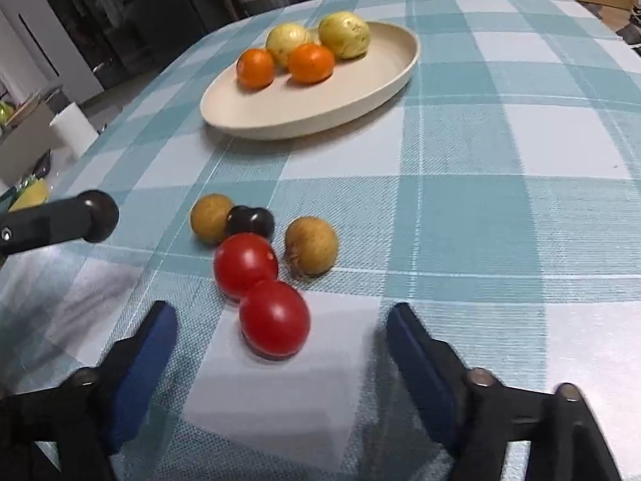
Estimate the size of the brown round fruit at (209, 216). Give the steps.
True span ≈ 2.8 cm
Endpoints: (203, 242), (216, 193)
Apparent span = √((216 − 203)² + (242 − 193)²) = 51 px
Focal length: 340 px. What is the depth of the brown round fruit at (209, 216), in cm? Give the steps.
Distance from the camera = focal length × true span ÷ apparent span = 340 × 2.8 ÷ 51 = 18.7 cm
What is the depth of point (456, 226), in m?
0.148
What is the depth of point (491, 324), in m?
0.113
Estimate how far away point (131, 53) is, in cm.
232.4
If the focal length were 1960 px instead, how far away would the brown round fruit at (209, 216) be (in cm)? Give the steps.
Distance from the camera = focal length × true span ÷ apparent span = 1960 × 2.8 ÷ 51 = 107.6 cm
